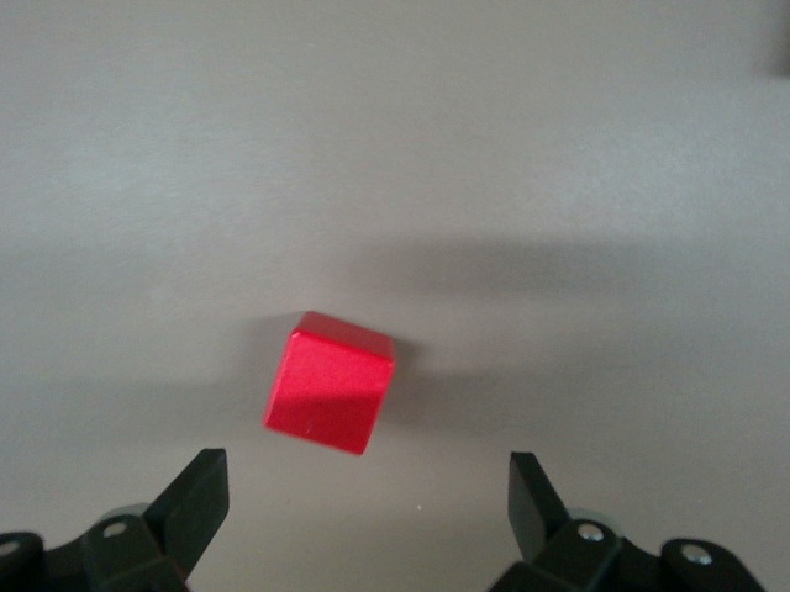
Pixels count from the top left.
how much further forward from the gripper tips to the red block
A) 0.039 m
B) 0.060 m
B)
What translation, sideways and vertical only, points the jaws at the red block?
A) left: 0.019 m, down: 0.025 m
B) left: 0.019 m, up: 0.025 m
B)
